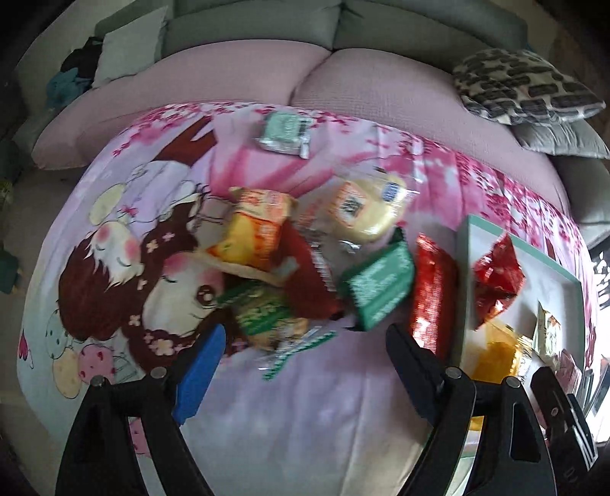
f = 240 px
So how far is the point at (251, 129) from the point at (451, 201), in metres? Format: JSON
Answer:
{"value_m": 0.274}
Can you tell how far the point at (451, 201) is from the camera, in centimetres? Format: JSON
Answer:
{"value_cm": 24.0}
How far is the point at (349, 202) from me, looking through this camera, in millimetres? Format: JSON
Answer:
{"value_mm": 179}
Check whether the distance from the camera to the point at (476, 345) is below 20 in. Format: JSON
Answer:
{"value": true}
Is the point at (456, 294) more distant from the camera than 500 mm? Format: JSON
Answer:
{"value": false}
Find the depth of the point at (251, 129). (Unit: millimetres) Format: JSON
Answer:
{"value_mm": 273}
